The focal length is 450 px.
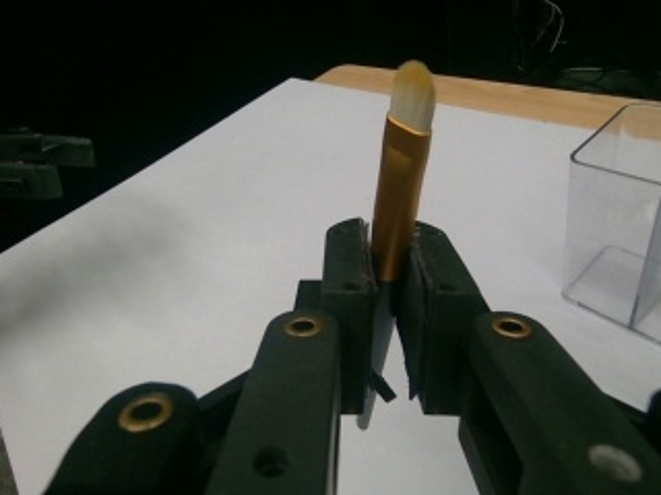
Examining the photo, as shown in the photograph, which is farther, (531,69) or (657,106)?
(531,69)

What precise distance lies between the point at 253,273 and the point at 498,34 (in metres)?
1.447

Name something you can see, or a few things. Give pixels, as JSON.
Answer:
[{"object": "makeup brush", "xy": [403, 176]}]

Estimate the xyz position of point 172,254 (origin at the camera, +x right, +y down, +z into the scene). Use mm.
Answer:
(-149, 7, 426)

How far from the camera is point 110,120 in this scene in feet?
3.546

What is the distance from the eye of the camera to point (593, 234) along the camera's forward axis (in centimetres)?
22.3

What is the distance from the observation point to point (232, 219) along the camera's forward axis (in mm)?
442

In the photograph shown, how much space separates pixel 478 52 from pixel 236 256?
4.590 ft

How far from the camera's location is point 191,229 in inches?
17.60

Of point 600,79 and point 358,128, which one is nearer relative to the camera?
point 358,128

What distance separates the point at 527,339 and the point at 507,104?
1.611 ft

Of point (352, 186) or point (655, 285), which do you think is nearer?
point (655, 285)

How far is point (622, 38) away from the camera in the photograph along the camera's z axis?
1.519 meters

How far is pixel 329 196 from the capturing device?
0.423m

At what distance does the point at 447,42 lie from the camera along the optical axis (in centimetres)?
146.8

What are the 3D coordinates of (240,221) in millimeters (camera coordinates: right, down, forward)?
(-86, -25, 436)

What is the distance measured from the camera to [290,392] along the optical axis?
59 mm

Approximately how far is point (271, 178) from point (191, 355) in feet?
0.717
